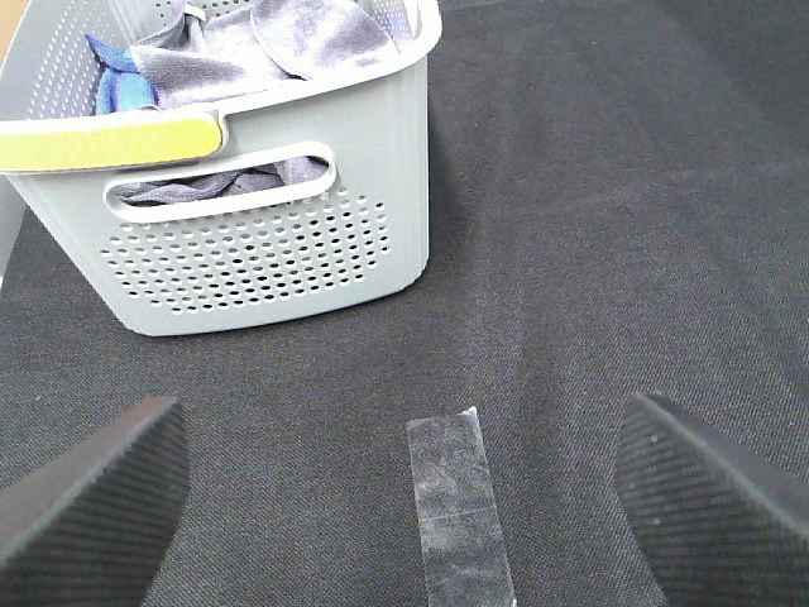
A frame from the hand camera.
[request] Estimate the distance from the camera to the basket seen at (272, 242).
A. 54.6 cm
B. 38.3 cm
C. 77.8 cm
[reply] B
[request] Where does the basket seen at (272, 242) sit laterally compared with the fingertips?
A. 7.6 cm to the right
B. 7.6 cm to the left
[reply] B
